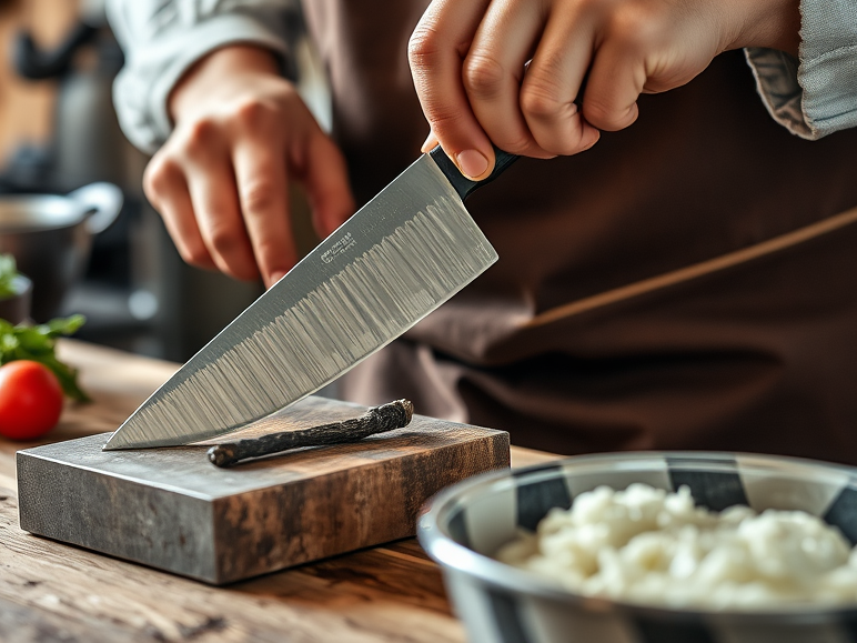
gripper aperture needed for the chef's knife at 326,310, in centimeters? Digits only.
5.6
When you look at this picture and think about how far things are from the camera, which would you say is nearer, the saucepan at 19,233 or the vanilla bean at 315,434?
vanilla bean
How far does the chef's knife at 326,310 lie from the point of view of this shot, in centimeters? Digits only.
93.3
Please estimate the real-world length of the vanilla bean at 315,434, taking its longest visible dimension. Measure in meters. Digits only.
0.101
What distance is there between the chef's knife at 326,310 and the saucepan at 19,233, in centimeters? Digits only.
42.0
